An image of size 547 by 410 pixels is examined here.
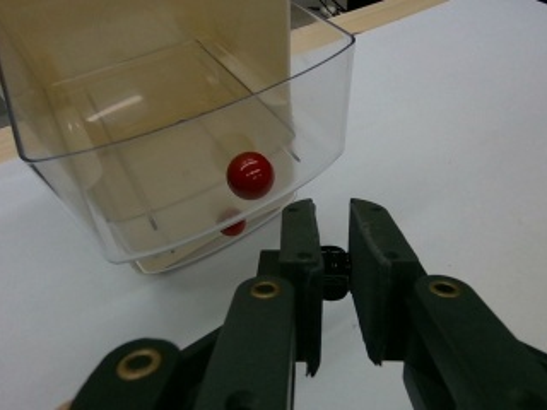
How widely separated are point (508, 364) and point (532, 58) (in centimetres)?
50.8

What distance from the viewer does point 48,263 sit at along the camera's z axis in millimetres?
290

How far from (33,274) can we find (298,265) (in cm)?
27.8

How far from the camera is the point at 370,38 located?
18.90 inches

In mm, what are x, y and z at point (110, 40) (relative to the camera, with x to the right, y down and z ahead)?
(-121, -123, 285)

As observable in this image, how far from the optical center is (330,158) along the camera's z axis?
0.579 feet

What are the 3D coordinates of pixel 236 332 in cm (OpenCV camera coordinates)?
(-0.6, 2.1, 6.2)

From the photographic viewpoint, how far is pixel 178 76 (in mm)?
324

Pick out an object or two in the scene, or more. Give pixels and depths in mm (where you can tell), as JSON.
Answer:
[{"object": "red ball knob", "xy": [250, 175], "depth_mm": 131}, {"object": "clear plastic drawer", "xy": [195, 161]}]

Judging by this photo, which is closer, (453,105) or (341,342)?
(341,342)

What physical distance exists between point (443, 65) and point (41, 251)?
0.449 m

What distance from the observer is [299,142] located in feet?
0.500

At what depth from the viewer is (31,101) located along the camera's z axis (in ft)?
0.559

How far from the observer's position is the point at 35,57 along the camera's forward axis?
25.9 centimetres

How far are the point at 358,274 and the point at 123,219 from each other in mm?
86

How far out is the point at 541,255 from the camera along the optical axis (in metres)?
0.260

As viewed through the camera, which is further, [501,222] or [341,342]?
[501,222]

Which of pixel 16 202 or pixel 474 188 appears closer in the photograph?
pixel 474 188
